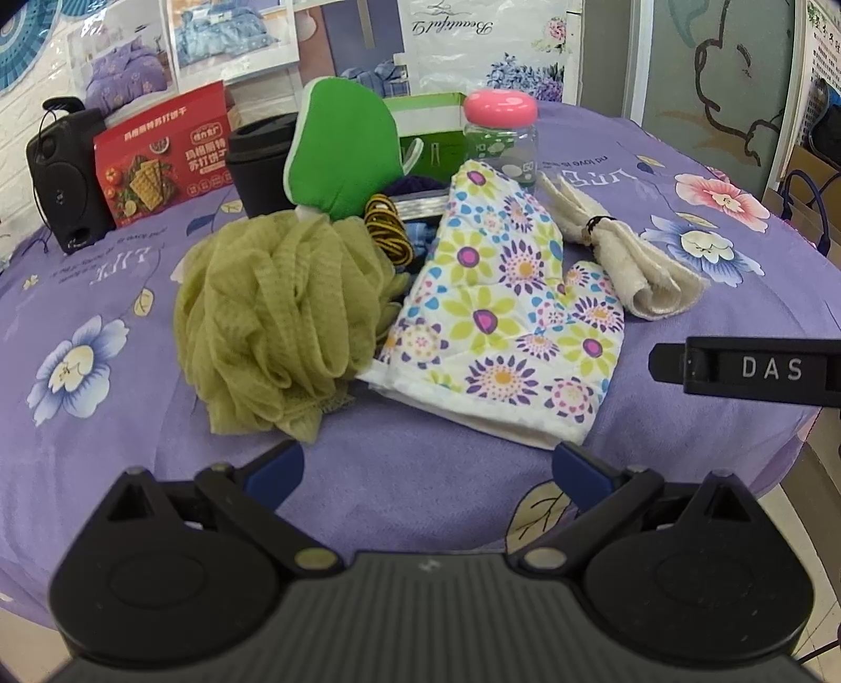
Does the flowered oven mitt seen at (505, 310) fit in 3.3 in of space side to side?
no
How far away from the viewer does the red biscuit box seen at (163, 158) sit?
42 cm
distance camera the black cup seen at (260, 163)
25 cm
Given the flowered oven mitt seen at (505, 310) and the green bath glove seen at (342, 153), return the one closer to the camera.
the flowered oven mitt
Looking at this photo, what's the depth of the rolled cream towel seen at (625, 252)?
24 cm
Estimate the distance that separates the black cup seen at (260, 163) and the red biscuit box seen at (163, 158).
33 cm
